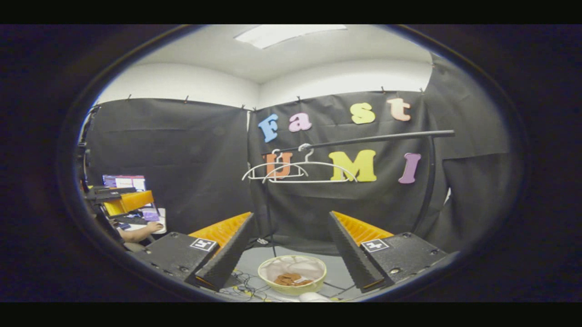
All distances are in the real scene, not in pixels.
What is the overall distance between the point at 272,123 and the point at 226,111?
1.718ft

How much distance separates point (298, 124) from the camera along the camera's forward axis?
1.152 meters

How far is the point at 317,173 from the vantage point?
3.853 ft

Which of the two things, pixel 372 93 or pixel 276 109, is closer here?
pixel 372 93

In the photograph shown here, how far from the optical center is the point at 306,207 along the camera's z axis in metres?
1.266

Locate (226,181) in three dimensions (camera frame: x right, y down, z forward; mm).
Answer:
(-619, 81, 1215)

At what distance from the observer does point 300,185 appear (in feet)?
4.191

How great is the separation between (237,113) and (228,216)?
1205mm

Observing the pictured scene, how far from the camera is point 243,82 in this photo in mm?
1541

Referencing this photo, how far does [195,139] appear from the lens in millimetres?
1028

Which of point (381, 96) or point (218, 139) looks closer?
point (381, 96)

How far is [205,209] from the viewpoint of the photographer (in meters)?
1.163

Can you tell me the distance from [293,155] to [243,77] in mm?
1754

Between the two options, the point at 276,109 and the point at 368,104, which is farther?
the point at 276,109

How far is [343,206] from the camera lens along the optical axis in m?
1.069

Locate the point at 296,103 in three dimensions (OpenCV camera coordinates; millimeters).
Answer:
(47, -769, 1143)

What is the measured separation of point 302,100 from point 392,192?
1.196 metres

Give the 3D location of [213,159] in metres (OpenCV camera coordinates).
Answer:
(-0.753, -0.161, 1.158)

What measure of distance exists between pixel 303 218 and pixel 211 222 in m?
0.989

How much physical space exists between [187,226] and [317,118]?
67.00 inches

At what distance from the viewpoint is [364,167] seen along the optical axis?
0.943 metres
